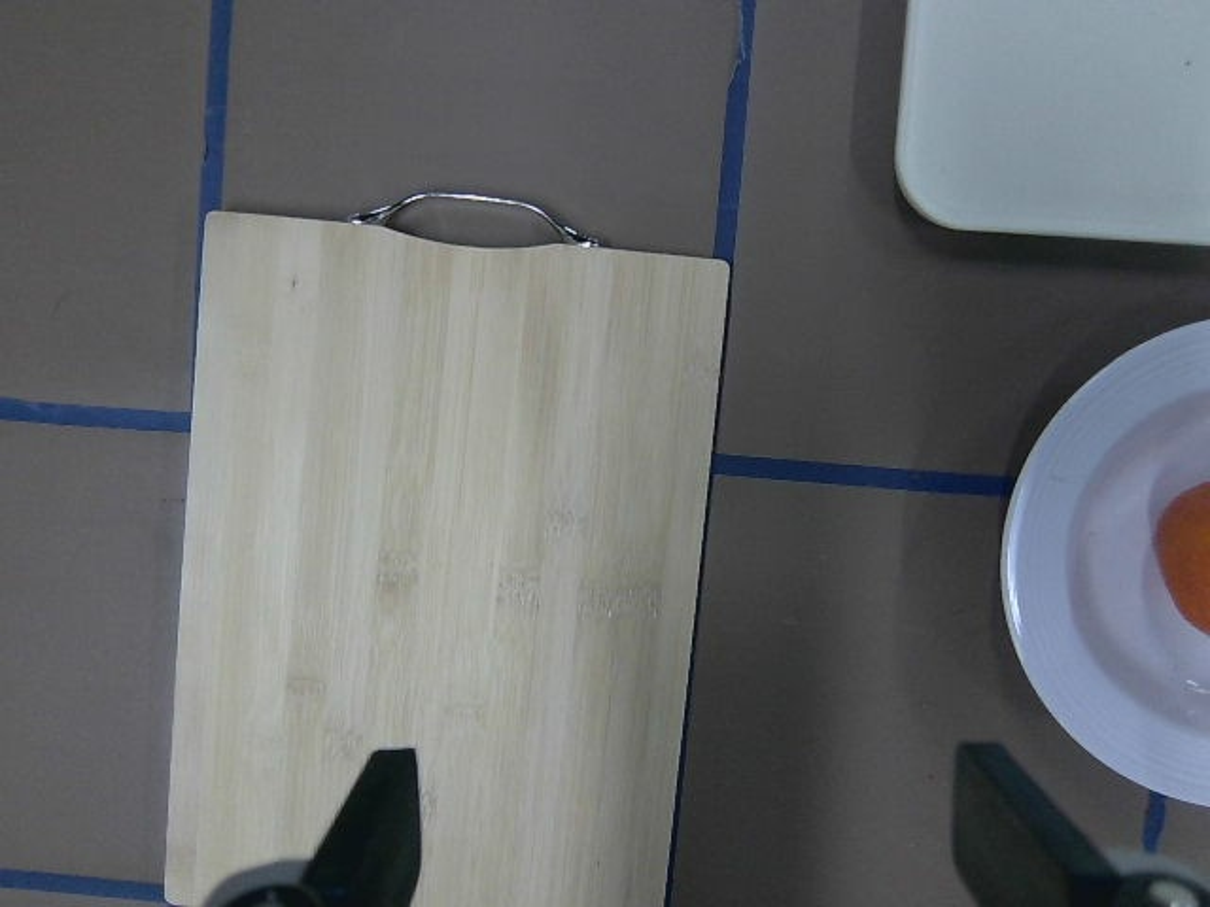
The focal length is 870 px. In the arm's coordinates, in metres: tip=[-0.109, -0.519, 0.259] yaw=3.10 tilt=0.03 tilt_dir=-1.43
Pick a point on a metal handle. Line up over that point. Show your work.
Metal handle: pixel (380, 216)
Where the gripper would land: (640, 540)
Error right in the picture ≈ -0.118 m
Error up in the picture ≈ 0.151 m
Picture right, in the arm's axes = (cos(yaw), sin(yaw)) = (cos(3.10), sin(3.10)) = (-0.999, 0.042)
Picture up, in the arm's axes = (-sin(yaw), cos(yaw)) = (-0.042, -0.999)
Move = error right × picture right + error up × picture up = -0.118 × (-0.999, 0.042) + 0.151 × (-0.042, -0.999) = (0.112, -0.156) m
Target = tip + move = (-0.109, -0.519) + (0.112, -0.156) = (0.003, -0.675) m
Length of the move = √(0.112² + (-0.156)²) = 0.192 m
Lined up before the move (within 0.02 m)? 0.192 ≥ 0.02, so no
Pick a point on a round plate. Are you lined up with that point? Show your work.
Round plate: pixel (1116, 662)
Where the gripper would land: (640, 540)
Error right in the picture ≈ 0.218 m
Error up in the picture ≈ -0.058 m
Picture right, in the arm's axes = (cos(yaw), sin(yaw)) = (cos(3.10), sin(3.10)) = (-0.999, 0.042)
Picture up, in the arm's axes = (-sin(yaw), cos(yaw)) = (-0.042, -0.999)
Move = error right × picture right + error up × picture up = 0.218 × (-0.999, 0.042) + (-0.058) × (-0.042, -0.999) = (-0.215, 0.067) m
Target = tip + move = (-0.109, -0.519) + (-0.215, 0.067) = (-0.324, -0.452) m
Length of the move = √((-0.215)² + 0.067²) = 0.225 m
Lined up (within 0.02 m)? 0.225 ≥ 0.02, so no
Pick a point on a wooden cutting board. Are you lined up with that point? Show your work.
Wooden cutting board: pixel (450, 448)
Where the gripper would land: (640, 540)
Error right in the picture ≈ -0.088 m
Error up in the picture ≈ 0.044 m
Picture right, in the arm's axes = (cos(yaw), sin(yaw)) = (cos(3.10), sin(3.10)) = (-0.999, 0.042)
Picture up, in the arm's axes = (-sin(yaw), cos(yaw)) = (-0.042, -0.999)
Move = error right × picture right + error up × picture up = -0.088 × (-0.999, 0.042) + 0.044 × (-0.042, -0.999) = (0.086, -0.048) m
Target = tip + move = (-0.109, -0.519) + (0.086, -0.048) = (-0.023, -0.567) m
Length of the move = √(0.086² + (-0.048)²) = 0.098 m
Lined up (within 0.02 m)? 0.098 ≥ 0.02, so no
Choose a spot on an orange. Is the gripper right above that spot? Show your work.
Orange: pixel (1182, 533)
Where the gripper would land: (640, 540)
Error right in the picture ≈ 0.246 m
Error up in the picture ≈ 0.002 m
Picture right, in the arm's axes = (cos(yaw), sin(yaw)) = (cos(3.10), sin(3.10)) = (-0.999, 0.042)
Picture up, in the arm's axes = (-sin(yaw), cos(yaw)) = (-0.042, -0.999)
Move = error right × picture right + error up × picture up = 0.246 × (-0.999, 0.042) + 0.002 × (-0.042, -0.999) = (-0.246, 0.008) m
Target = tip + move = (-0.109, -0.519) + (-0.246, 0.008) = (-0.355, -0.511) m
Length of the move = √((-0.246)² + 0.008²) = 0.246 m
Lined up (within 0.02 m)? 0.246 ≥ 0.02, so no
